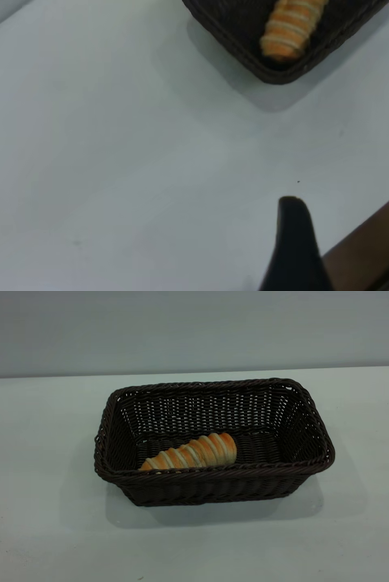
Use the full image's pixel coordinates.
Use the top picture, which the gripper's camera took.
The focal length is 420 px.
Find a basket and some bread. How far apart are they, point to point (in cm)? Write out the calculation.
Basket: pixel (227, 9), depth ≈ 60.2 cm
Bread: pixel (296, 9), depth ≈ 54.3 cm
Difference in the image plane ≈ 8.9 cm
Depth difference = 60.2 − 54.3 = 5.9 cm
Distance = √(difference in the image plane² + depth difference²) = √(8.9² + 5.9²) = 10.7 cm
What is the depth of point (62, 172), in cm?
57.6
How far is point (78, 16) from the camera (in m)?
0.639
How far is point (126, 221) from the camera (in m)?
0.549
